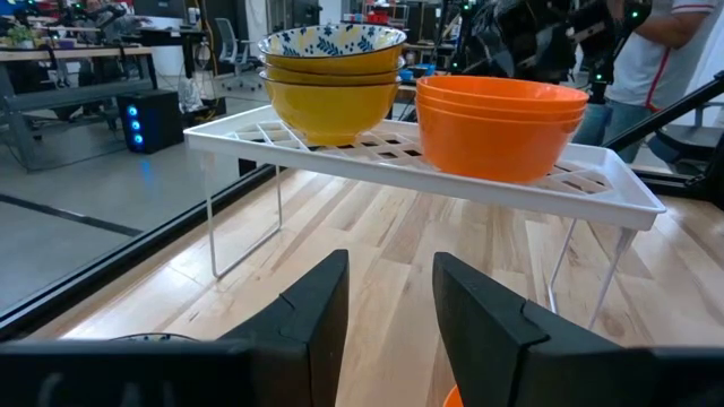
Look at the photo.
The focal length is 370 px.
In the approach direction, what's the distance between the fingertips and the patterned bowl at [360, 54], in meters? roughly 0.19 m
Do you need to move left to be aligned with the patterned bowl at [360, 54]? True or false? true
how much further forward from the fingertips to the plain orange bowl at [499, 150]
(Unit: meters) roughly 0.14 m
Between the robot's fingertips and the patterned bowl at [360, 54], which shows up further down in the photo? the robot's fingertips
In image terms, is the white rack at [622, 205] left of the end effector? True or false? false
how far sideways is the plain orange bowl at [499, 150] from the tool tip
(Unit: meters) right 0.08 m
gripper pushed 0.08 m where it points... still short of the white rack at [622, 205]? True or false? true
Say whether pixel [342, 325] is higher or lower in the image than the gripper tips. lower
